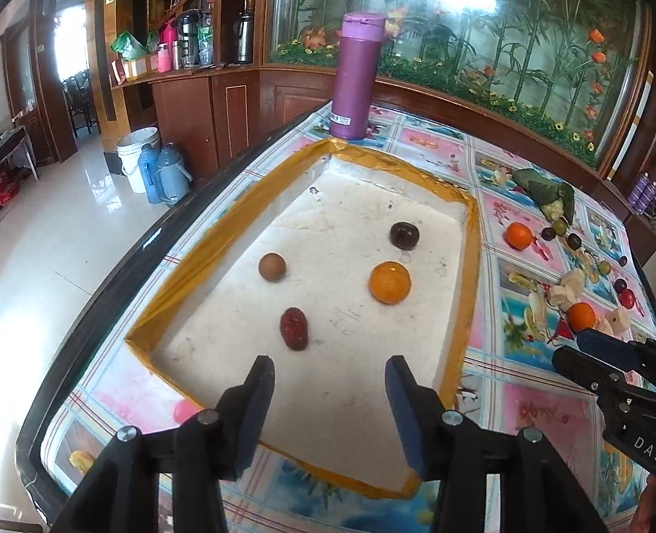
(1) what depth is the point at (x=261, y=475) at
[1] 0.126 meters [2] 0.271 meters
Solution: [1] 0.126 meters
(2) The point at (x=140, y=378) or the point at (x=427, y=153), which one's closer?
[1] the point at (x=427, y=153) [2] the point at (x=140, y=378)
Solution: [2] the point at (x=140, y=378)
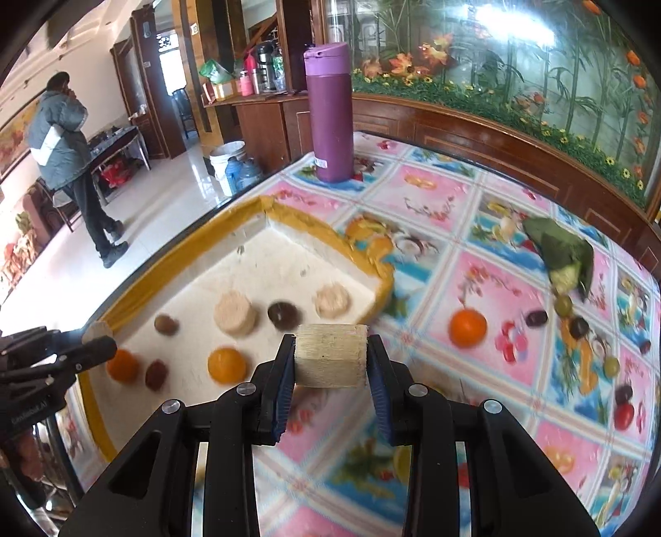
(3) what depth is the point at (x=329, y=481) at
[1] 0.056 meters [2] 0.137 meters [3] 0.088 meters [4] 0.213 meters
Solution: [2] 0.137 meters
(4) The point at (x=314, y=350) or the point at (x=150, y=124), which one's closer?
[1] the point at (x=150, y=124) [2] the point at (x=314, y=350)
Solution: [2] the point at (x=314, y=350)
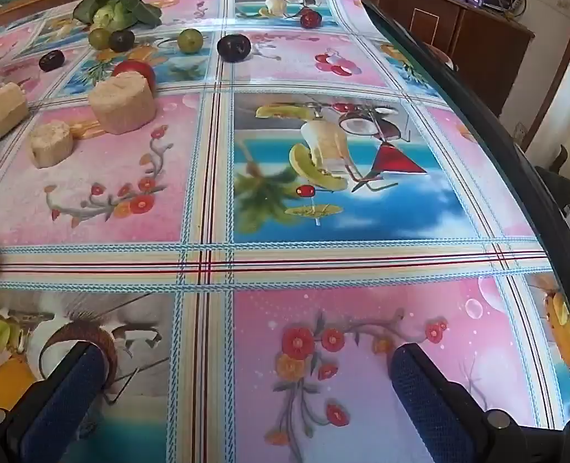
(5) what depth is the point at (x=410, y=93) at
[1] 0.489 meters [2] 0.248 meters [3] 0.964 meters
Solution: [2] 0.248 meters
(6) The point at (x=239, y=25) or the point at (x=499, y=354), which one's closer?
[1] the point at (x=239, y=25) [2] the point at (x=499, y=354)
Solution: [2] the point at (x=499, y=354)
